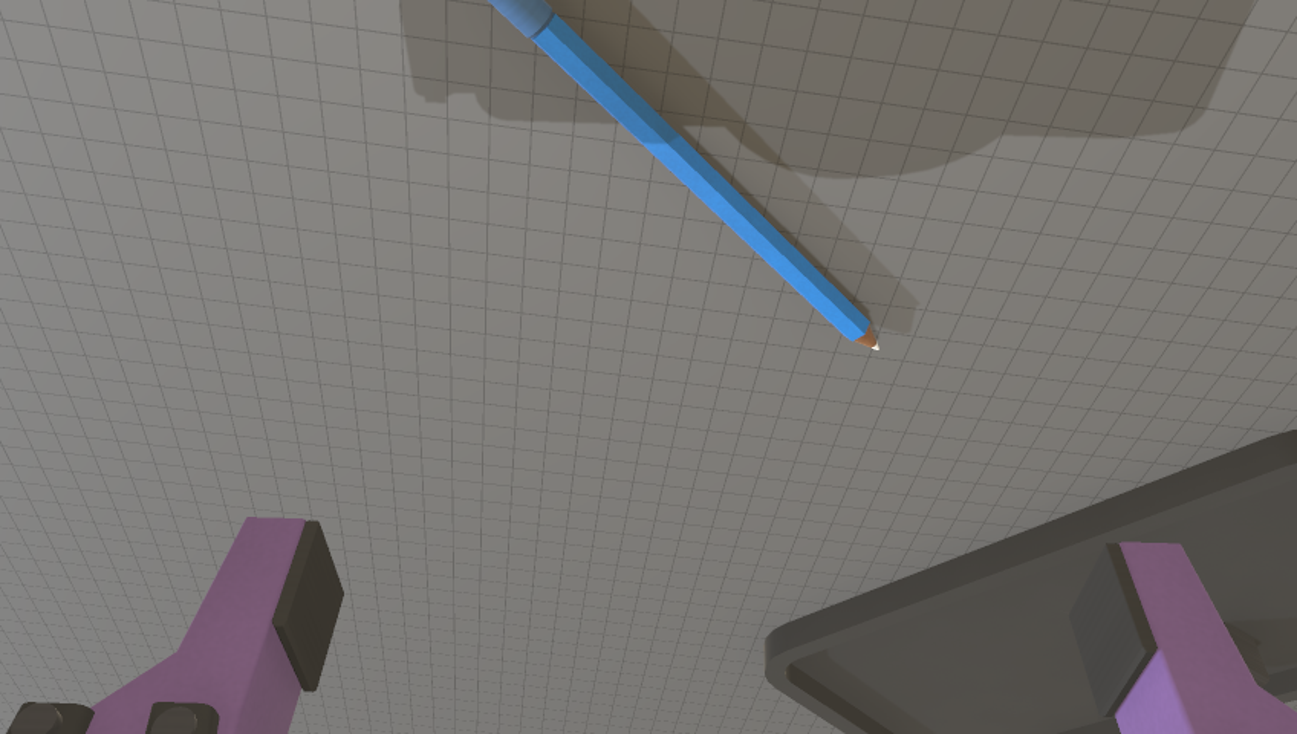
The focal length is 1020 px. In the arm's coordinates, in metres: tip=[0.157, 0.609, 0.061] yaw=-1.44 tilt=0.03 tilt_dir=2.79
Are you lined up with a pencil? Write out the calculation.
Pencil: pixel (682, 161)
Where the gripper would land: (710, 69)
Error right in the picture ~ -0.006 m
Error up in the picture ~ -0.019 m
Picture right, in the arm's axes = (cos(yaw), sin(yaw)) = (cos(-1.44), sin(-1.44)) = (0.130, -0.991)
Picture up, in the arm's axes = (-sin(yaw), cos(yaw)) = (0.991, 0.130)
Move = error right * picture right + error up * picture up = -0.006 * (0.130, -0.991) + (-0.019) * (0.991, 0.130) = (-0.020, 0.003) m
New position = tip + move = (0.157, 0.609) + (-0.020, 0.003) = (0.137, 0.612) m
Distance to move = sqrt((-0.020)**2 + 0.003**2) = 0.02022 m
Lined up (within 0.02 m)? 0.02022 >= 0.02, so no
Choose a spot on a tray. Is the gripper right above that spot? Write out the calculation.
Tray: pixel (1016, 601)
Where the gripper would land: (710, 69)
Error right in the picture ~ 0.122 m
Error up in the picture ~ -0.210 m
Picture right, in the arm's axes = (cos(yaw), sin(yaw)) = (cos(-1.44), sin(-1.44)) = (0.130, -0.991)
Picture up, in the arm's axes = (-sin(yaw), cos(yaw)) = (0.991, 0.130)
Move = error right * picture right + error up * picture up = 0.122 * (0.130, -0.991) + (-0.210) * (0.991, 0.130) = (-0.192, -0.148) m
New position = tip + move = (0.157, 0.609) + (-0.192, -0.148) = (-0.035, 0.461) m
Distance to move = sqrt((-0.192)**2 + (-0.148)**2) = 0.242 m
Lined up (within 0.02 m)? 0.242 >= 0.02, so no
